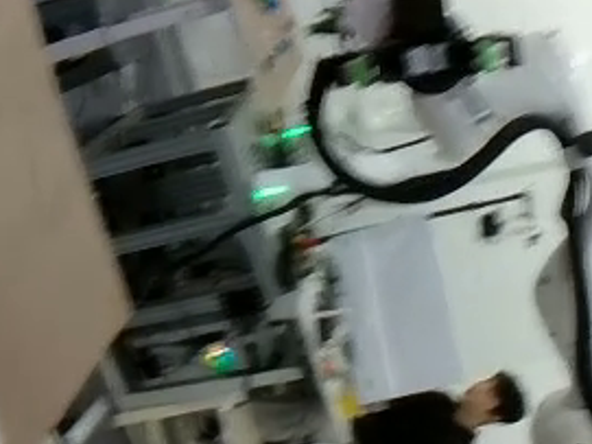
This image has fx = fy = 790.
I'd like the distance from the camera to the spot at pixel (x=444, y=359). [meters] about 2.59 m
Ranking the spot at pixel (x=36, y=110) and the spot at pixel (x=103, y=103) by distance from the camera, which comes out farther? the spot at pixel (x=103, y=103)
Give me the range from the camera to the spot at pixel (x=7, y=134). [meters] about 0.83 m
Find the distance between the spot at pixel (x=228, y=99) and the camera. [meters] about 2.75 m
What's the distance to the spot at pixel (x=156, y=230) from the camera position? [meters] about 2.63 m
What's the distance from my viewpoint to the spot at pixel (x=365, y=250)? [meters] about 2.56 m
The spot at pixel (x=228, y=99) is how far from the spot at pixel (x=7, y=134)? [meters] about 1.95 m
